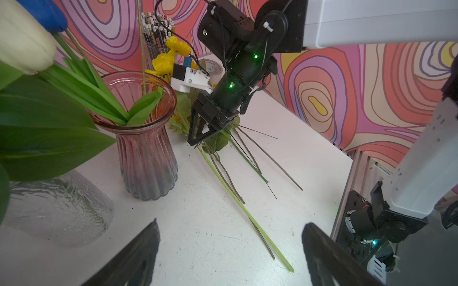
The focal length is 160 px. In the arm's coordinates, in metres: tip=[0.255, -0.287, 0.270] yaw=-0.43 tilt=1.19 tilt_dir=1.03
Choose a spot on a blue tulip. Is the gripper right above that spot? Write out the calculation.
Blue tulip: pixel (45, 11)
Spot straight below the gripper: (191, 267)
Error right in the picture: about -0.156 m
Error up in the picture: about 0.127 m
Picture right, in the arm's axes = (cos(yaw), sin(yaw)) = (cos(-0.43), sin(-0.43)) = (0.909, -0.417)
Picture up, in the arm's axes = (-sin(yaw), cos(yaw)) = (0.417, 0.909)
Move = error right * picture right + error up * picture up = -0.156 * (0.909, -0.417) + 0.127 * (0.417, 0.909) = (-0.089, 0.180) m
Target = tip + move = (0.255, -0.287) + (-0.089, 0.180) = (0.166, -0.107) m
Distance to move = sqrt((-0.089)^2 + 0.180^2) = 0.201 m
Lined up (within 0.02 m)? 0.201 >= 0.02, so no
